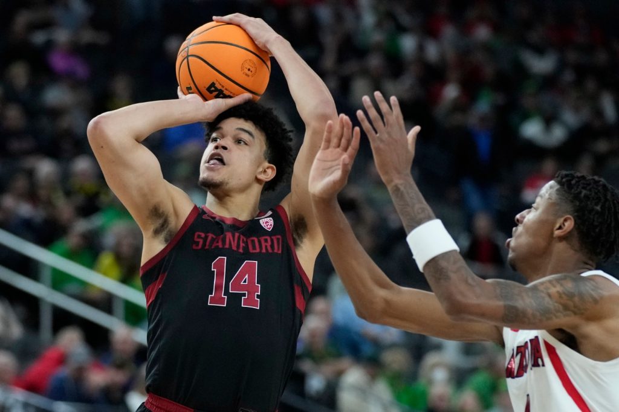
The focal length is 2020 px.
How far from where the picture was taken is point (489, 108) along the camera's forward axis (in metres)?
31.9

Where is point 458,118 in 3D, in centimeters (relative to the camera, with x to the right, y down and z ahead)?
(224, -132, 3036)

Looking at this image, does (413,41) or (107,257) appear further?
(413,41)

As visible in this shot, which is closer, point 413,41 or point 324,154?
point 324,154

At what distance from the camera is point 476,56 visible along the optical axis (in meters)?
33.9

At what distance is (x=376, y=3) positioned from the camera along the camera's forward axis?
34.3 m

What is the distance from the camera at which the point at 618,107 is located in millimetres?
34281

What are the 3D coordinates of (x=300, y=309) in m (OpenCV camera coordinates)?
(-0.04, 0.49, 9.53)

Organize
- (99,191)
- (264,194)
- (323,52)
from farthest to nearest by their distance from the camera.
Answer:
(323,52) > (99,191) > (264,194)

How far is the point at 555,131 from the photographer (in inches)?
1236

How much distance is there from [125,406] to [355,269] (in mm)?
8162

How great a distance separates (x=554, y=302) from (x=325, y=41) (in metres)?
22.9

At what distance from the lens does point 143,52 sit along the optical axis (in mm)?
29250

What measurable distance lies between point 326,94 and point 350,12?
23.6 metres

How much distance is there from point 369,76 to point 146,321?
1031cm

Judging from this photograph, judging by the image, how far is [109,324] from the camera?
19906 mm

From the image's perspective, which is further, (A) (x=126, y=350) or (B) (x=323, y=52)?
(B) (x=323, y=52)

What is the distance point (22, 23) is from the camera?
26.8m

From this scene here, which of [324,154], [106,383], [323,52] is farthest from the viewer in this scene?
[323,52]

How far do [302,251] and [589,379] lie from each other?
169 centimetres

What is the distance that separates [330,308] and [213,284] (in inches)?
500

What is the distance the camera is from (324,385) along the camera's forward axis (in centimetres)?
1925

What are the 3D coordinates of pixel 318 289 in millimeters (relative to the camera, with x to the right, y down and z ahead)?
(100, 956, 23047)
